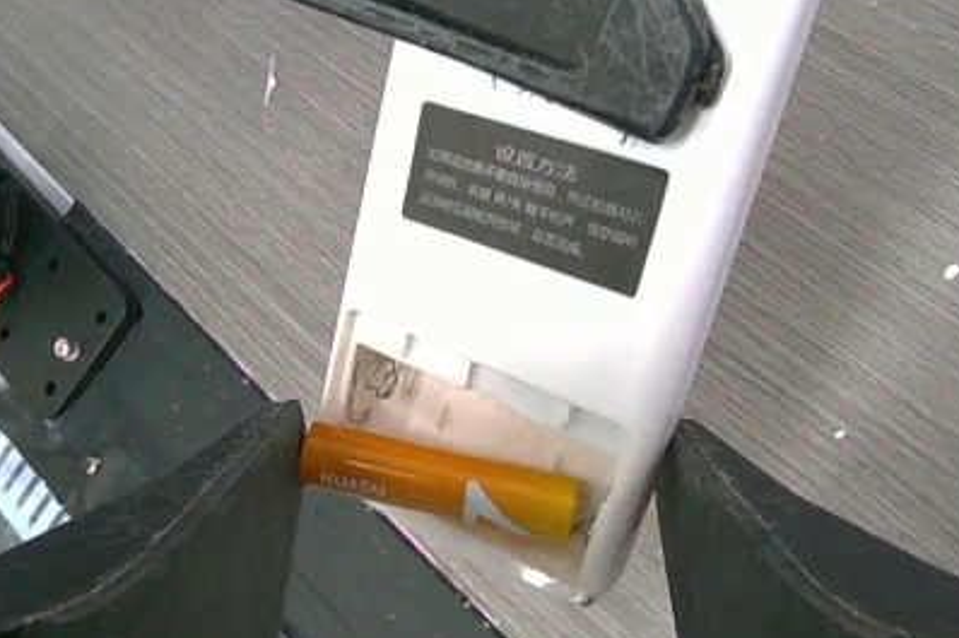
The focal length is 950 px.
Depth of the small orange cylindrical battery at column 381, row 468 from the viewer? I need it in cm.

14.2

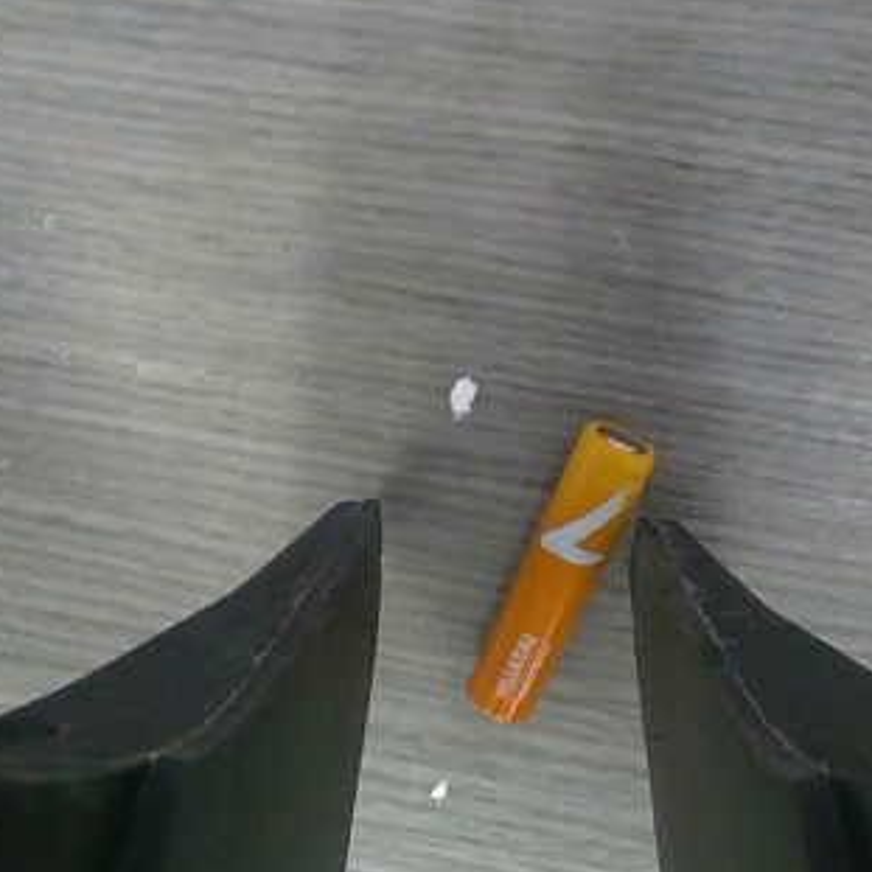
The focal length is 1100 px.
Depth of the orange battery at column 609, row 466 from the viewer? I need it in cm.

14.2

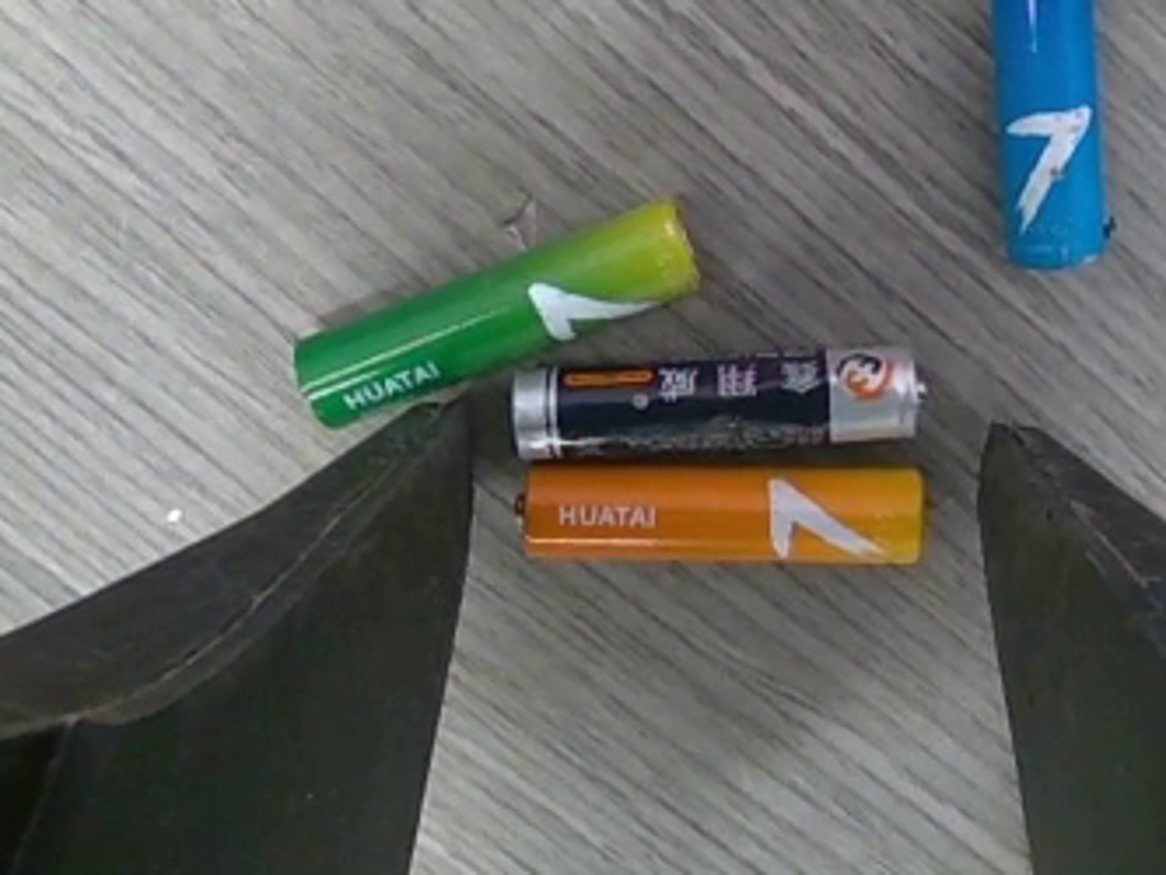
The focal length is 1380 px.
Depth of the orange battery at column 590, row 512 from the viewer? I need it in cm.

14.5

